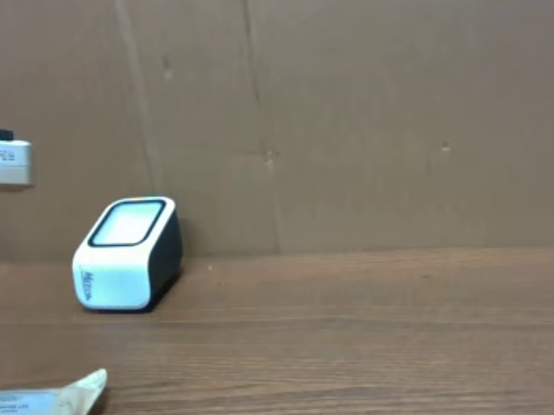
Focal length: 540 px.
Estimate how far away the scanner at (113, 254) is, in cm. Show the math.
Actual size ≈ 11.7 cm
Edges: (73, 254), (181, 254)
Size in pixels = 181 - 73 = 108 px
Distance from the camera = focal length * actual size / size in pixels = 540 * 11.7 / 108 = 58.5 cm
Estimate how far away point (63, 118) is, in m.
0.647
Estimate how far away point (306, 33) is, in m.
0.543
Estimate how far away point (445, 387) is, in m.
0.389
